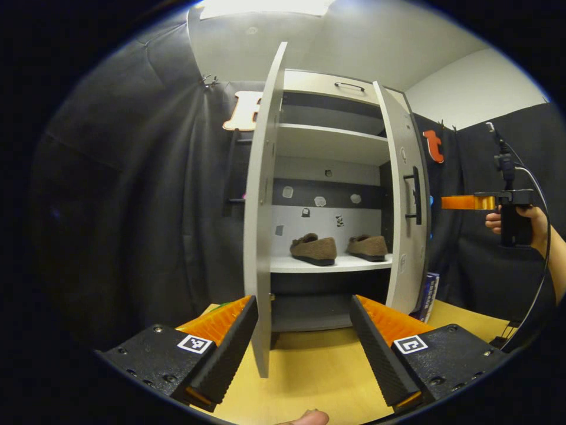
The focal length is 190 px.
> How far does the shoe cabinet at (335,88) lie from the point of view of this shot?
50.9 centimeters
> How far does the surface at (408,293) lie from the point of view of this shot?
37.0 centimeters
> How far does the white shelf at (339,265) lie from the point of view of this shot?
46.9 centimeters
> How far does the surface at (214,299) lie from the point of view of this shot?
79.4 centimeters
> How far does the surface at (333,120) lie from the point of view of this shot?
66.1 centimeters
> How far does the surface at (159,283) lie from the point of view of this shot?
54.6 centimeters
